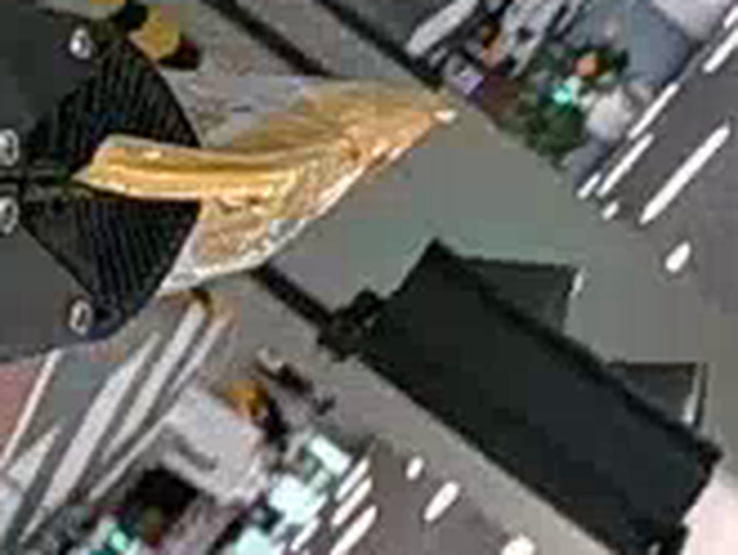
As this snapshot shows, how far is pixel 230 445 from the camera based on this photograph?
10.212 m

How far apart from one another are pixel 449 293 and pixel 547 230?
119.8cm

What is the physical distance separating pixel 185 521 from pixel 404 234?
9.219 metres

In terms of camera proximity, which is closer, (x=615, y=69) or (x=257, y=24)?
(x=257, y=24)

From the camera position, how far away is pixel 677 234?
7666mm

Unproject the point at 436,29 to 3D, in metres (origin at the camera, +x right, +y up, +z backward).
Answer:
(0.586, 2.152, -8.240)

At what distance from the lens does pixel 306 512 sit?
13.623 m

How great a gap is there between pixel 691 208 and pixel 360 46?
5.334 m

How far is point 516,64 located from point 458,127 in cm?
690.0

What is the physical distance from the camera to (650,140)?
478.79 inches

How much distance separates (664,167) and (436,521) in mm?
4311

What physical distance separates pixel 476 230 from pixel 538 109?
26.474ft

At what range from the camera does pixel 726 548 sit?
2702 millimetres

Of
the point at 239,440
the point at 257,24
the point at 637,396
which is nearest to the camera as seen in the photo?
the point at 637,396

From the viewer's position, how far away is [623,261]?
10.138 ft

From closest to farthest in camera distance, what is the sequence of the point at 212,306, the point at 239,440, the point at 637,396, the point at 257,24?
1. the point at 637,396
2. the point at 257,24
3. the point at 212,306
4. the point at 239,440

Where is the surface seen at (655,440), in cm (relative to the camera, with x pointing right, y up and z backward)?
(55.5, -31.5, -185.7)

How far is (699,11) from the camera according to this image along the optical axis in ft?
45.257

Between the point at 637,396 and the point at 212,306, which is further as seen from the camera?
the point at 212,306

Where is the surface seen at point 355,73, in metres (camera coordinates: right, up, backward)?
(-0.040, 0.691, -3.268)

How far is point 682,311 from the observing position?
3059mm

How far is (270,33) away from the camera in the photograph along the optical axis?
2.560 meters
